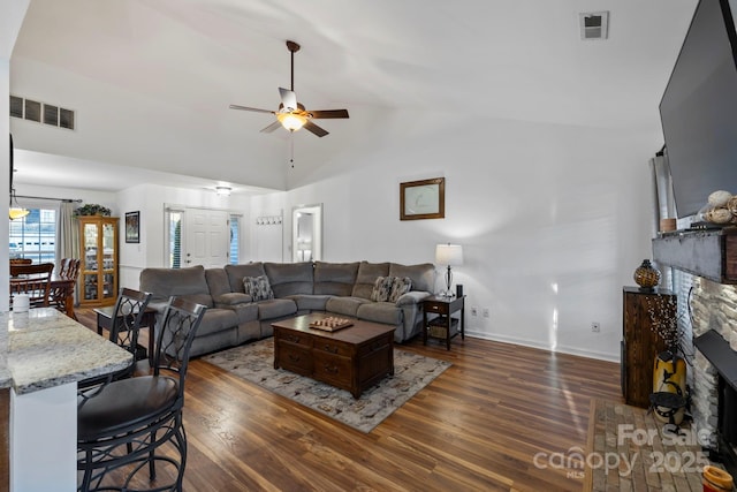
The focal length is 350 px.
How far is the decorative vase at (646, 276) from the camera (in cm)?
275.4
